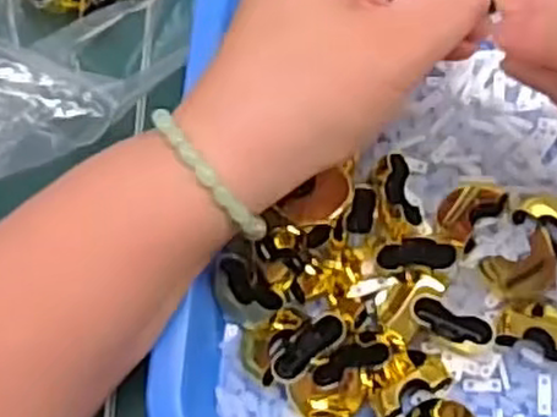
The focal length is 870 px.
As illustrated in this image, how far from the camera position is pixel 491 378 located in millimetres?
316

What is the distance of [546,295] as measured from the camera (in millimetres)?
320

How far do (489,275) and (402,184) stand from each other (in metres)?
0.047

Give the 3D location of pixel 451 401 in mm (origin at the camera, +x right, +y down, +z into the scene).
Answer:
(63, 71, 314)

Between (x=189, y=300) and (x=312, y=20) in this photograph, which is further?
(x=189, y=300)

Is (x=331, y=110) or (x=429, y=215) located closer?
(x=331, y=110)

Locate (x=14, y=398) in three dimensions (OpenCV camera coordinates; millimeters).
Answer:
(-78, 56, 260)

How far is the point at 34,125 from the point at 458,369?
0.595ft

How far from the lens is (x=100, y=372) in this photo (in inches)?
10.99

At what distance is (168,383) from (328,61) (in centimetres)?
12.3

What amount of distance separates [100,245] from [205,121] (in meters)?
0.050

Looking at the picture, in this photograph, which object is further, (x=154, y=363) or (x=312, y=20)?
(x=154, y=363)

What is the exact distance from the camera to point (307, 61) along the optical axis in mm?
261

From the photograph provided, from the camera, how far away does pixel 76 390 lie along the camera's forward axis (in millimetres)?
275

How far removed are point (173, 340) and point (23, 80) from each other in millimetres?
110

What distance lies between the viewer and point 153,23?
0.361 m

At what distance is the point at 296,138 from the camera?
0.864 ft

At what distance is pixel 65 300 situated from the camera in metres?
0.265

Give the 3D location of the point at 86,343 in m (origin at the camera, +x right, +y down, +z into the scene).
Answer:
(-0.059, 0.041, 0.268)

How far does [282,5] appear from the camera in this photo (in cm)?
26.3

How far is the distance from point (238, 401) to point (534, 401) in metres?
0.108
